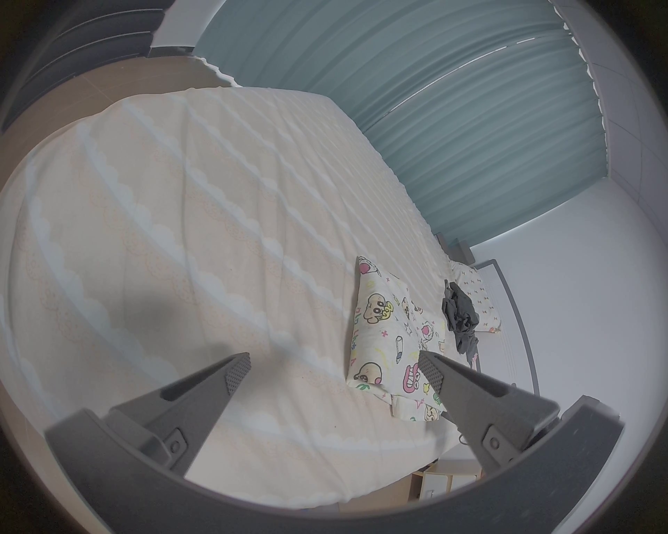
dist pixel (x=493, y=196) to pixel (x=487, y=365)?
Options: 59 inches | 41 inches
59 inches
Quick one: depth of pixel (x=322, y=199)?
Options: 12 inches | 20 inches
12 inches
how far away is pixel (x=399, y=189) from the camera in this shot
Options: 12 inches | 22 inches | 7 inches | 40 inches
40 inches
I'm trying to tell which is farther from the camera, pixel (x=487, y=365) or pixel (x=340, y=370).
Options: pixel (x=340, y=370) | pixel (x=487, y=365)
pixel (x=487, y=365)
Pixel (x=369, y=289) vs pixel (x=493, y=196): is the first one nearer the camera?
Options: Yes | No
Yes
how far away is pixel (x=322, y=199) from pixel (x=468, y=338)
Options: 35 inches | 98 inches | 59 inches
35 inches
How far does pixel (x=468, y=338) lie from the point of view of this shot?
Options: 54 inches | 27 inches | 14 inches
27 inches
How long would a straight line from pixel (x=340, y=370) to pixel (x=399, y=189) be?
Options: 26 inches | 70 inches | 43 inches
43 inches
